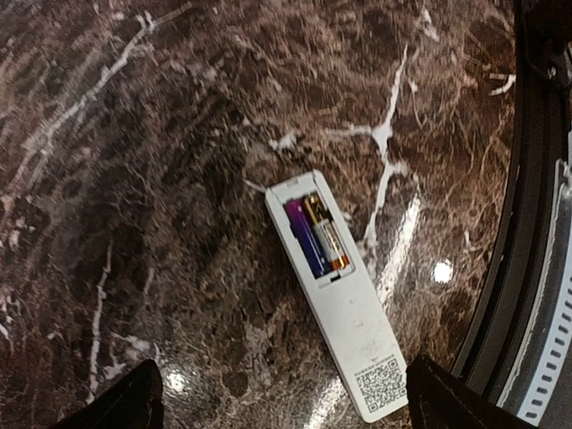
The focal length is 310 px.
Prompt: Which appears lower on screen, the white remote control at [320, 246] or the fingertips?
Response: The fingertips.

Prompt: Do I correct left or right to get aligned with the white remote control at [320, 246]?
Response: Right.

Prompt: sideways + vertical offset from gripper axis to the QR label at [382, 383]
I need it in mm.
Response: Right: 55 mm, down: 58 mm.

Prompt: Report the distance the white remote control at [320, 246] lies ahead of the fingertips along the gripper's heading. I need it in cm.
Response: 8.2 cm.

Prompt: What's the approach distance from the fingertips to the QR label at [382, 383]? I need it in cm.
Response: 3.4 cm.

